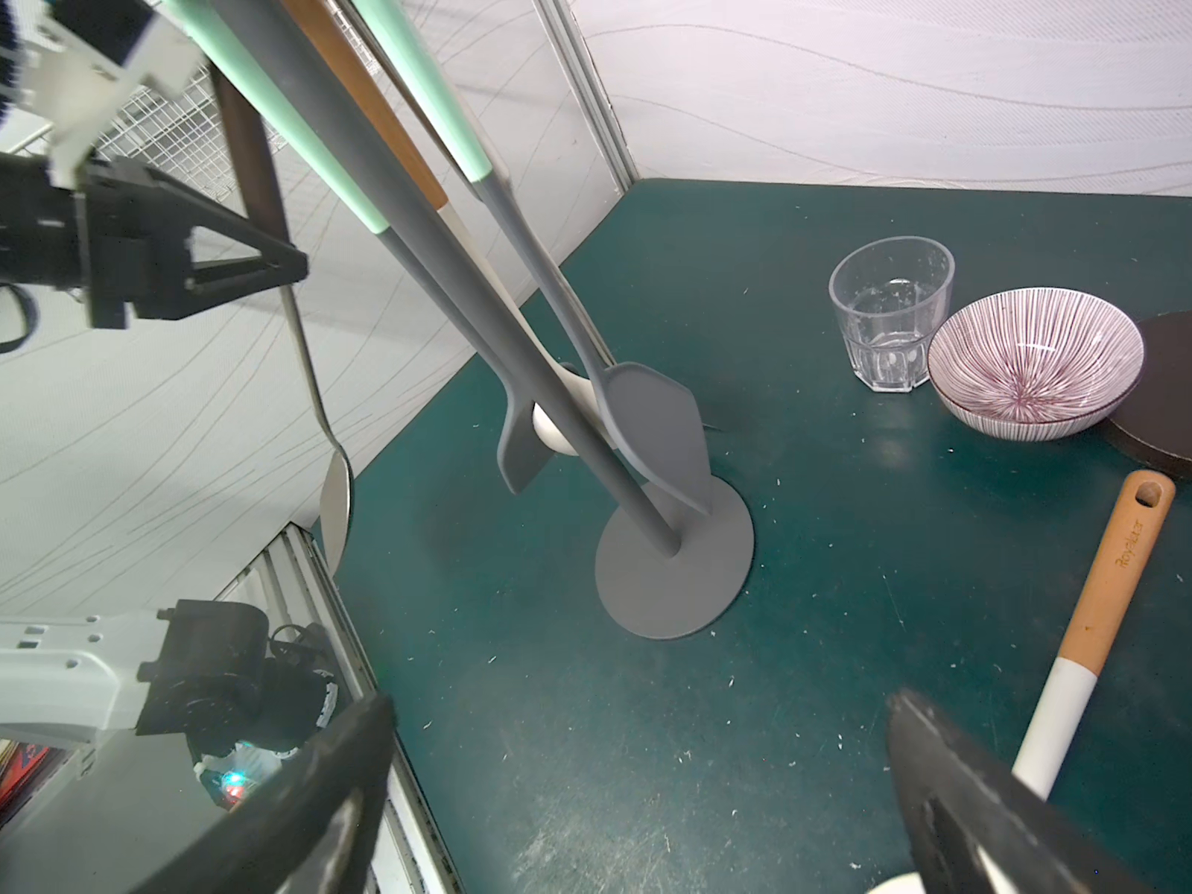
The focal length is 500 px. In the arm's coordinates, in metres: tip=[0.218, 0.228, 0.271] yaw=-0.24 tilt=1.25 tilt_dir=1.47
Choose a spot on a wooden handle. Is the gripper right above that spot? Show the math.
Wooden handle: pixel (1140, 510)
Spot straight below the gripper: (827, 870)
Error right in the picture ≈ 0.213 m
Error up in the picture ≈ 0.143 m
Picture right, in the arm's axes = (cos(yaw), sin(yaw)) = (cos(-0.24), sin(-0.24)) = (0.971, -0.238)
Picture up, in the arm's axes = (-sin(yaw), cos(yaw)) = (0.238, 0.971)
Move = error right × picture right + error up × picture up = 0.213 × (0.971, -0.238) + 0.143 × (0.238, 0.971) = (0.241, 0.088) m
Goal = tip + move = (0.218, 0.228) + (0.241, 0.088) = (0.459, 0.316) m
Length of the move = √(0.241² + 0.088²) = 0.257 m
Lined up (within 0.02 m)? 0.257 ≥ 0.02, so no
